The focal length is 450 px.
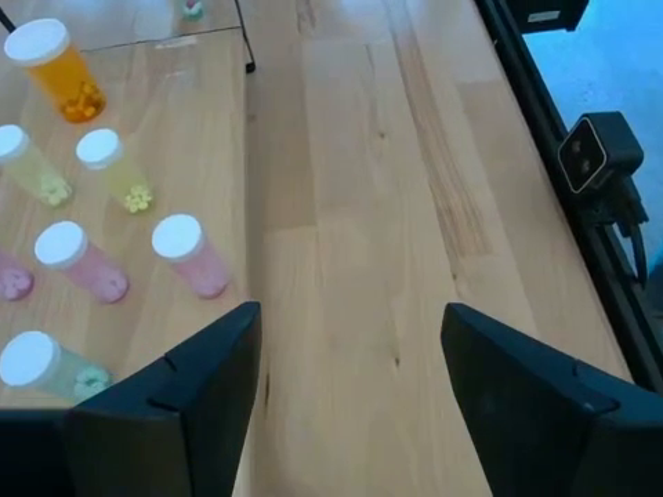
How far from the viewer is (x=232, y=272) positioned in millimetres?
289

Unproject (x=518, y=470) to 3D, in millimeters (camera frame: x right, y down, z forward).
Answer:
(32, 38, 77)

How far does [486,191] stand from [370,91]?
147 mm

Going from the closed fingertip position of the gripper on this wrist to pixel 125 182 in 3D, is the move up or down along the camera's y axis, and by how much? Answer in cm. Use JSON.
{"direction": "up", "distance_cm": 6.4}

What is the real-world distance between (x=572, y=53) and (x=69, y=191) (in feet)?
5.78

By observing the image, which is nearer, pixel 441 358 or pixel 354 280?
pixel 441 358

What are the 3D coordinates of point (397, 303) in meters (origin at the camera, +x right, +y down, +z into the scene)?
(0.046, 0.039, 0.320)

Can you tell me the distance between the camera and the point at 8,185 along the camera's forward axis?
1.104ft

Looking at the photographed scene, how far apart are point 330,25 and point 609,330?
0.39 metres

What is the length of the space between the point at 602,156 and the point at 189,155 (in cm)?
29.4

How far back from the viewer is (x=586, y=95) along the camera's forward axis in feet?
4.90

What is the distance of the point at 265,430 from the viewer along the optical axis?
28.2 cm

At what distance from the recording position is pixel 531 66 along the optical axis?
1.392 ft

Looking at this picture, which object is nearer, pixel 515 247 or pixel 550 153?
pixel 515 247

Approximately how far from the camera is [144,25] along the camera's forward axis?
496 mm

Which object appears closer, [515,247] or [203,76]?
[515,247]

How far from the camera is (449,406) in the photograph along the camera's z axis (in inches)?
11.22

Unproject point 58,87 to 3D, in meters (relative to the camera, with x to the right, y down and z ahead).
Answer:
(-0.213, -0.126, 0.337)

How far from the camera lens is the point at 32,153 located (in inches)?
11.24

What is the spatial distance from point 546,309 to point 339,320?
0.469ft

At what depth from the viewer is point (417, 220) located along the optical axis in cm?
35.3

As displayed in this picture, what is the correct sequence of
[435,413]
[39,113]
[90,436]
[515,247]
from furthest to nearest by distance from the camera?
[39,113]
[515,247]
[435,413]
[90,436]

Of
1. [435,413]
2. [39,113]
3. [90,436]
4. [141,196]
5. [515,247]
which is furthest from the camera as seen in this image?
[39,113]

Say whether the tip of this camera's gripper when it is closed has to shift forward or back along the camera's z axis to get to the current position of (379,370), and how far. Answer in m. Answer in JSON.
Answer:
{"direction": "forward", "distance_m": 0.188}

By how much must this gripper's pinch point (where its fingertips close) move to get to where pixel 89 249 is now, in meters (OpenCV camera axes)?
(-0.141, -0.020, 0.134)

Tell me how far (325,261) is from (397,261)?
0.176ft

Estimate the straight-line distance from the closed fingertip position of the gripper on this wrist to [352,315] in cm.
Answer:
20.9
